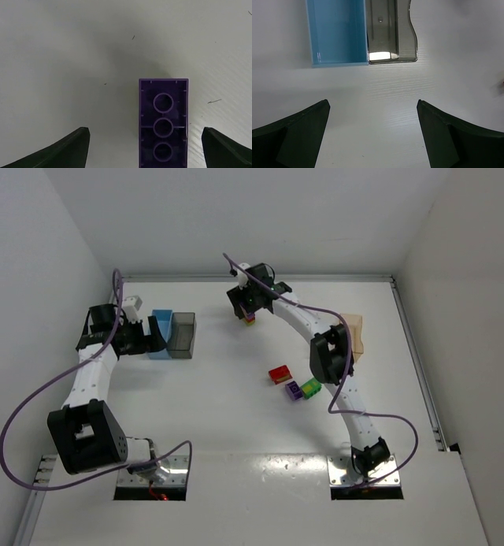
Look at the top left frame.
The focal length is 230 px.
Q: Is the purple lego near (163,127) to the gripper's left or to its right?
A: right
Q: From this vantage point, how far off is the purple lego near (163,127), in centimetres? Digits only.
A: 14.5
